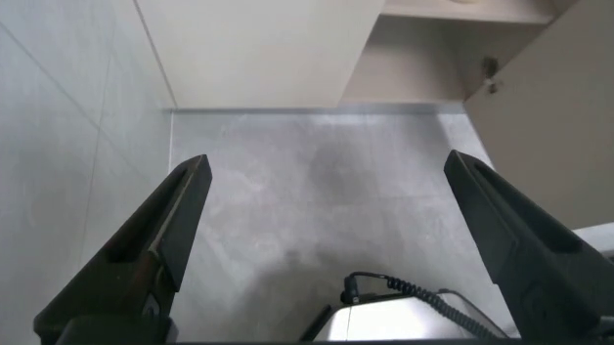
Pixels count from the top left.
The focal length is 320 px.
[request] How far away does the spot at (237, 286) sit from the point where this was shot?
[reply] 73.5 cm
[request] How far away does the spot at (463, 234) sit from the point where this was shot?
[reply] 88.0 cm
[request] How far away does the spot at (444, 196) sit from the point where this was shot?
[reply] 91.1 cm
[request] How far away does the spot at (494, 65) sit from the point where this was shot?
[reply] 77.7 cm
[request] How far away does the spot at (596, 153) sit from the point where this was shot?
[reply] 59.9 cm
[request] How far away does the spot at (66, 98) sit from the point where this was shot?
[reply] 33.8 cm
